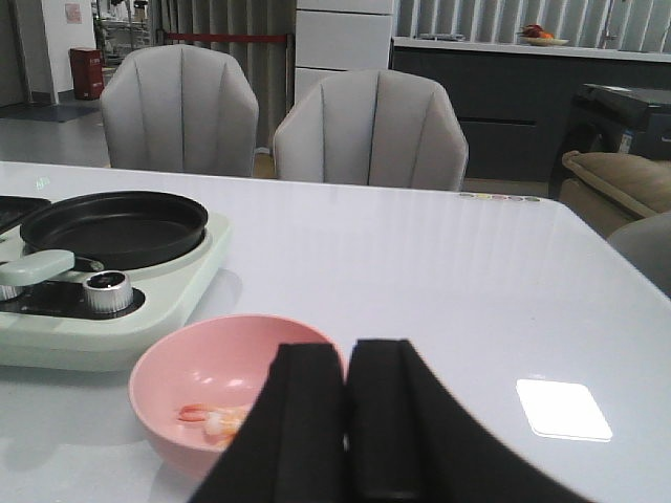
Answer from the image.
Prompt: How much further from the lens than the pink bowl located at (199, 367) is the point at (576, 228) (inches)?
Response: From the viewpoint, the point at (576, 228) is farther than the pink bowl located at (199, 367) by approximately 15.9 inches.

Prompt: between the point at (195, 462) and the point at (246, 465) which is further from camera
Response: Of the point at (195, 462) and the point at (246, 465), the more remote from the camera is the point at (195, 462).

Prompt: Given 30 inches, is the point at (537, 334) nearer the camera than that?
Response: Yes.

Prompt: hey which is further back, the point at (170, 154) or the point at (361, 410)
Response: Between the point at (170, 154) and the point at (361, 410), the greater distance from the camera belongs to the point at (170, 154).

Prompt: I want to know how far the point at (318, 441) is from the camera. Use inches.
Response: From the lens, the point at (318, 441) is about 3.1 inches away.

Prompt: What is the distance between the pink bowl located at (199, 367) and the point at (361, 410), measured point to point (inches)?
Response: As the crow flies, the pink bowl located at (199, 367) to the point at (361, 410) is 11.8 inches.

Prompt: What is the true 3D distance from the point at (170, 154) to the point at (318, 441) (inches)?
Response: Going straight from the point at (170, 154) to the point at (318, 441) covers 70.8 inches.

